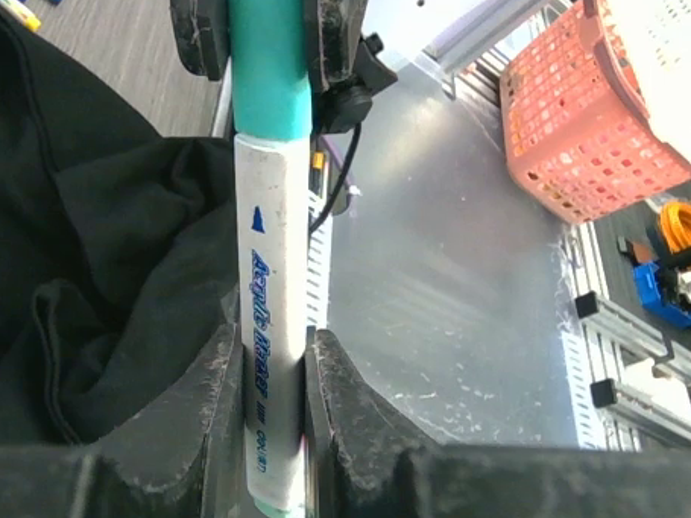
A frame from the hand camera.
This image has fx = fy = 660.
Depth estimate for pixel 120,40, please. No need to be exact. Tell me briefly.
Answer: The estimated depth of pixel 120,40 from the camera is 51 cm.
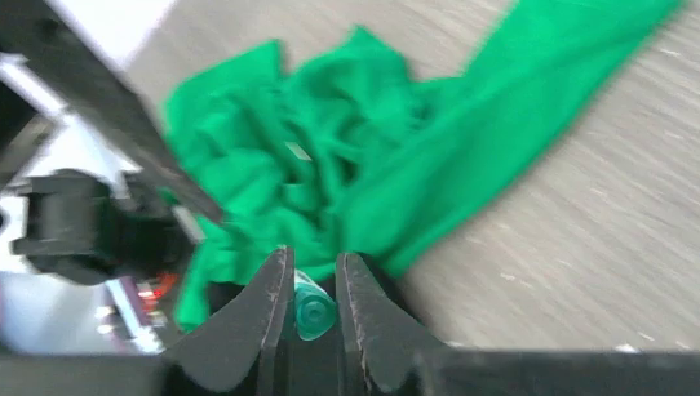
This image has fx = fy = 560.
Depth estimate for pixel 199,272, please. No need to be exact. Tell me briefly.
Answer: The estimated depth of pixel 199,272 from the camera is 47 cm.
